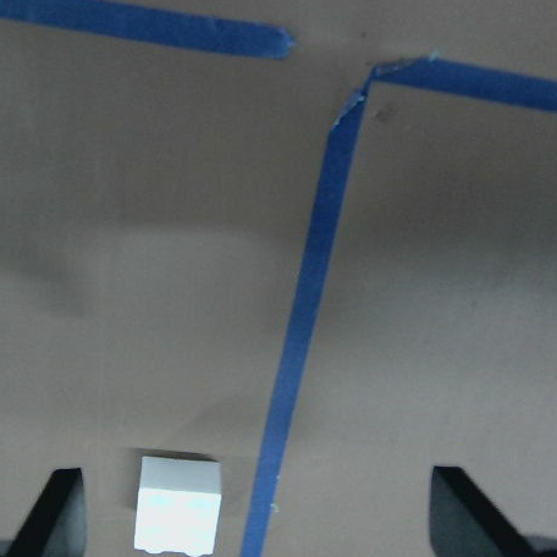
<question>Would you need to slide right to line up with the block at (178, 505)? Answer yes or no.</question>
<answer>No.</answer>
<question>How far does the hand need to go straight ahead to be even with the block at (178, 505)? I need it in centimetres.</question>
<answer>Approx. 6.0 cm.</answer>
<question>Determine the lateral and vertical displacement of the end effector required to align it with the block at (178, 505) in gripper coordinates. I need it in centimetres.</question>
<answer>2.7 cm to the left; 4.2 cm down.</answer>
